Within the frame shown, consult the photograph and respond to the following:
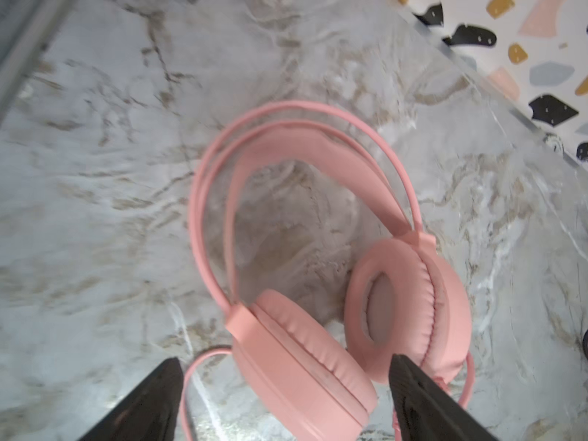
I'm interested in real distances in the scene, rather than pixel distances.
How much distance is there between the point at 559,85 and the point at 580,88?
0.02 m

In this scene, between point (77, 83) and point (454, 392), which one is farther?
point (454, 392)

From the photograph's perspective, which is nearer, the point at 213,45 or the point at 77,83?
the point at 77,83

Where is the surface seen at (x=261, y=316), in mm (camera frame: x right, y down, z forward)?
(-19, 55, 147)

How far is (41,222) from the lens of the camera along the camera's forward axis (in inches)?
6.76

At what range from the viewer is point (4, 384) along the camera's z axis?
0.16 metres

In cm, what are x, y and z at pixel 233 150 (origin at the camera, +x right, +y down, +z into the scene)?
(-5.2, -5.6, 21.4)

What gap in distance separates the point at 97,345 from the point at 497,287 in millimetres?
405

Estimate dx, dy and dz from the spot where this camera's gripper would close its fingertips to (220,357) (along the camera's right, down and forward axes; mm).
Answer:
(-58, 52, 109)

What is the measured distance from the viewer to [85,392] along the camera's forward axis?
0.17 m

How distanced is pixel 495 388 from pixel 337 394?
27.9 centimetres

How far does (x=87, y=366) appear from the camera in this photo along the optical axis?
0.17 meters

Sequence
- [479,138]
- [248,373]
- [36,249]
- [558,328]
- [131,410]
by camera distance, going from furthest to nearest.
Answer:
[558,328], [479,138], [36,249], [248,373], [131,410]

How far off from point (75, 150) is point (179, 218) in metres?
0.08

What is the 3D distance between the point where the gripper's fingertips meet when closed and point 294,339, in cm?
5.2

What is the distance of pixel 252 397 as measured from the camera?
20.6 cm

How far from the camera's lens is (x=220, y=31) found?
218mm

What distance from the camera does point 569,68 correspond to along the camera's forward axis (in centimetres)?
29.4

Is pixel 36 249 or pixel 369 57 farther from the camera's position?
pixel 369 57

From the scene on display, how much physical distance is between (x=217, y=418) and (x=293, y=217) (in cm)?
17.0

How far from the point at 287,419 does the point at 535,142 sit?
41.9cm

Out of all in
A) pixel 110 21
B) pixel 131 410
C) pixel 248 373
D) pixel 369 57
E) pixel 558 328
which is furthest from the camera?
pixel 558 328

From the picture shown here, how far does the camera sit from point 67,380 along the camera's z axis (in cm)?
16.9

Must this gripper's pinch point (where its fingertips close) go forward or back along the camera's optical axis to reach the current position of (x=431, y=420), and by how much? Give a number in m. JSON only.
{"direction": "back", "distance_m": 0.030}

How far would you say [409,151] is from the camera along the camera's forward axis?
0.27 m

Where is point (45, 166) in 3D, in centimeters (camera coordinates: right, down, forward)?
(-17.8, -3.6, 17.5)

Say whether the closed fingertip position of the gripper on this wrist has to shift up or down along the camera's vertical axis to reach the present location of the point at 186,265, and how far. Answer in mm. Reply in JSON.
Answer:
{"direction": "up", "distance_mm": 21}
